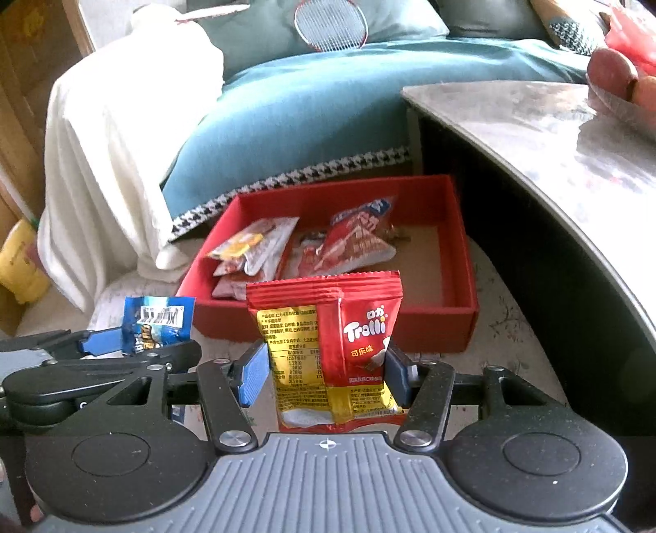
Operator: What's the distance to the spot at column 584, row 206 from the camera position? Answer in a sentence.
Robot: From the viewpoint of this photo, the spot at column 584, row 206 is 14.8cm away.
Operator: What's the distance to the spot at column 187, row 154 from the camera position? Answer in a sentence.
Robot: From the viewpoint of this photo, the spot at column 187, row 154 is 37.4cm away.
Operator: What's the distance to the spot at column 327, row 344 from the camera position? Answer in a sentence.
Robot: From the viewpoint of this photo, the spot at column 327, row 344 is 12.7cm away.
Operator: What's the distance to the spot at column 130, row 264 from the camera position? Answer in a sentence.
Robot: From the viewpoint of this photo, the spot at column 130, row 264 is 45.9cm away.
